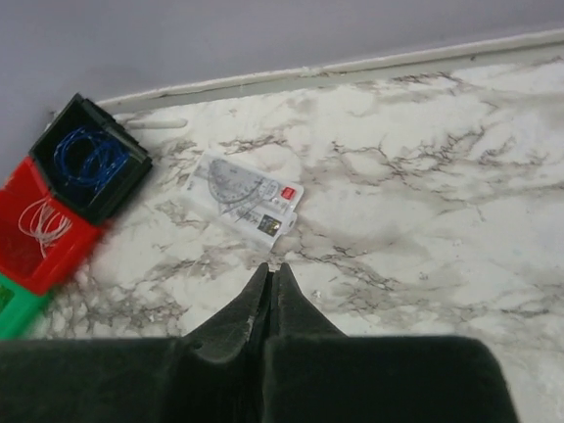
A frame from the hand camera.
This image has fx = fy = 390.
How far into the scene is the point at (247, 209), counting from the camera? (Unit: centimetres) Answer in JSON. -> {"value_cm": 43.7}
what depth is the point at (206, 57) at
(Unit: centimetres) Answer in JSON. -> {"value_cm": 53.6}
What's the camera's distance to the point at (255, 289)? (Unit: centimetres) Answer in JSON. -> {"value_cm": 11.4}
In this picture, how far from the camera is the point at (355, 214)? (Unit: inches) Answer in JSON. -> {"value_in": 14.7}
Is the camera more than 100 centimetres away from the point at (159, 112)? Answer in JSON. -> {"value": false}
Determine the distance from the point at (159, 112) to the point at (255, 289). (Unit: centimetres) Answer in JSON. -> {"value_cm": 55.5}
